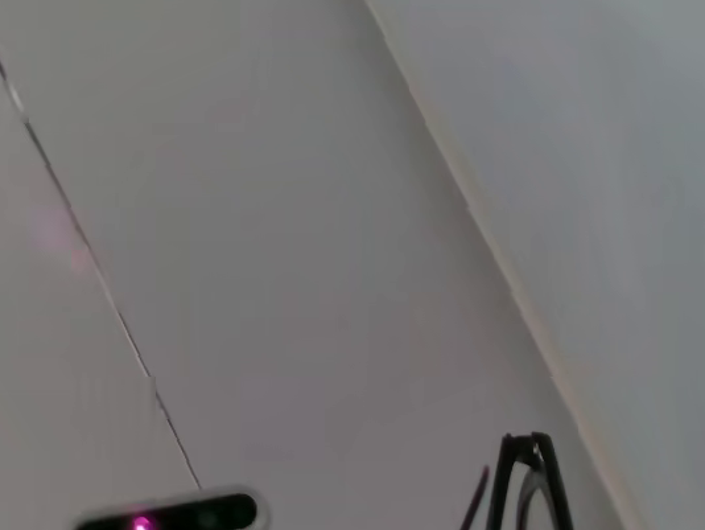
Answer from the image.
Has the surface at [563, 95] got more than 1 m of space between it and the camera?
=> no
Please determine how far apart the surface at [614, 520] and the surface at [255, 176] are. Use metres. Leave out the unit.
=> 0.479
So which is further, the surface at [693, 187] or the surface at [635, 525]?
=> surface at [635, 525]
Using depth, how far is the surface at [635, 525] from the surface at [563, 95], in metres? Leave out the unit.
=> 0.428
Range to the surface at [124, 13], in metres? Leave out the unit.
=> 0.747
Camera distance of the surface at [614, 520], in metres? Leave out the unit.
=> 0.786
